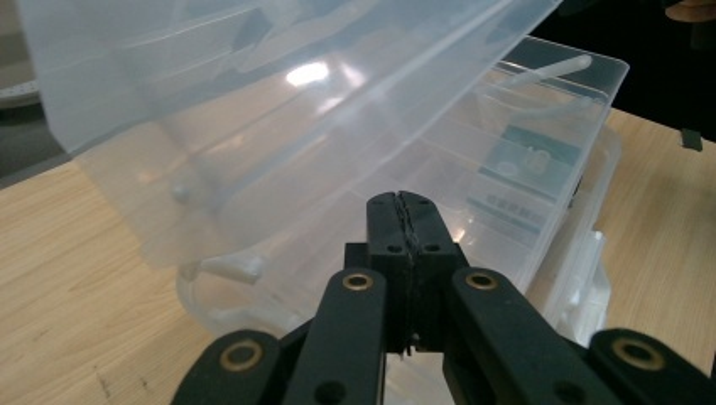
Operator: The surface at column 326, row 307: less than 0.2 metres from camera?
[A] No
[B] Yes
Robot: B
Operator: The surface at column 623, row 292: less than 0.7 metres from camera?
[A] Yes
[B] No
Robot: A
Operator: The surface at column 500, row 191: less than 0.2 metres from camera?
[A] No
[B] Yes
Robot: A
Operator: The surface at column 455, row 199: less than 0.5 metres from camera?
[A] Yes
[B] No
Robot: A
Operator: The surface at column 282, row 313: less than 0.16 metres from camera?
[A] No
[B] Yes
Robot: A
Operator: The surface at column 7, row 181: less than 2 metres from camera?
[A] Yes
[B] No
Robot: A
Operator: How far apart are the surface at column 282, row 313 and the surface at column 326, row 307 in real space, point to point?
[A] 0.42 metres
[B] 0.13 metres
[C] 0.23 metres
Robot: C
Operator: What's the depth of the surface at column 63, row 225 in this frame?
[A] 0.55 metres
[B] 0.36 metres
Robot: B
